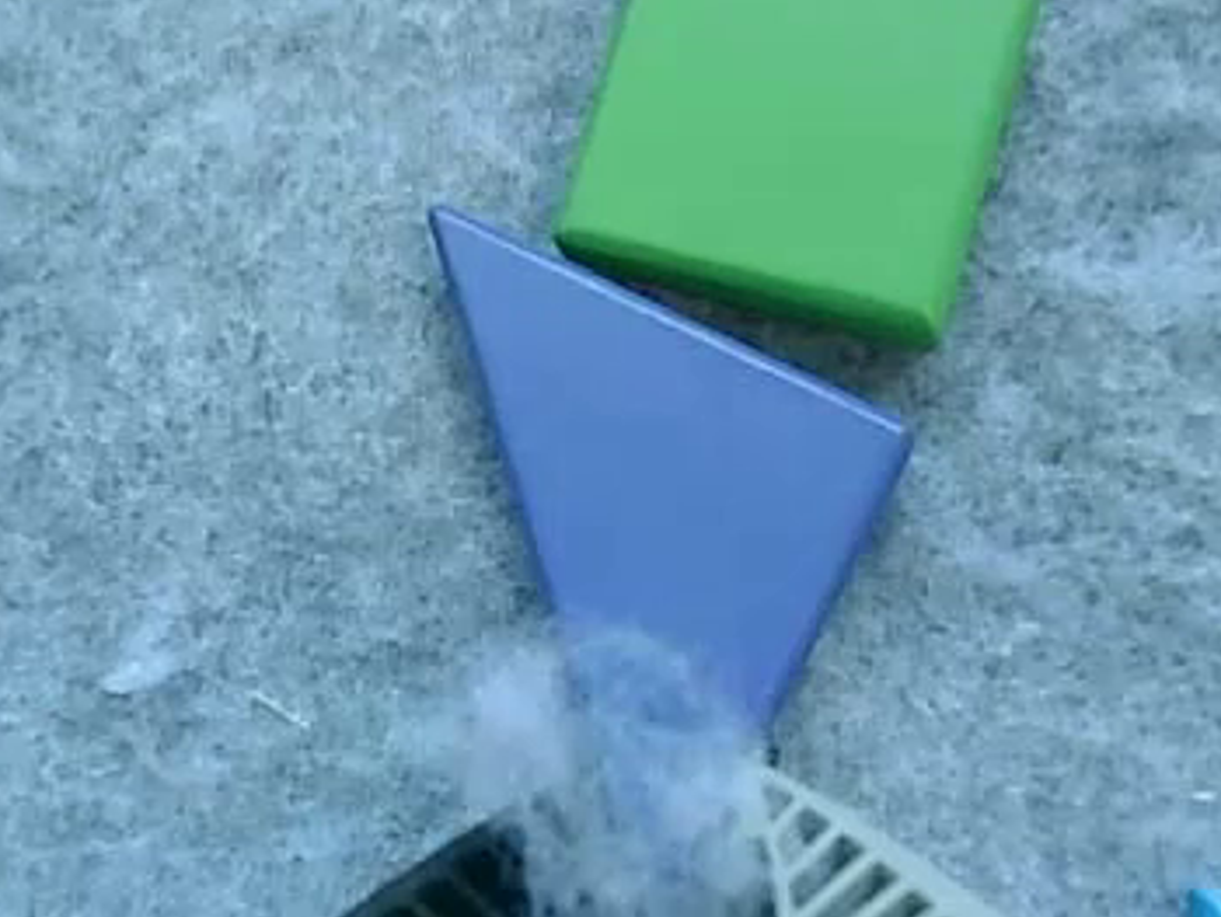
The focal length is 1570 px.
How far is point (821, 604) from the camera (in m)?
0.128
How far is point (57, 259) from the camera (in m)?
0.148
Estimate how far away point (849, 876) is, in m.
0.108
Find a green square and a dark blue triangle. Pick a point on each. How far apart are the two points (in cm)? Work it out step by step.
Green square: at (800, 102), depth ≈ 13.3 cm
Dark blue triangle: at (678, 465), depth ≈ 13.1 cm
Gap across the image ≈ 3.2 cm
Depth gap = 13.3 - 13.1 = 0.2 cm
Straight-line distance = √(gap across the image² + depth gap²) = √(3.2² + 0.2²) = 3.2 cm
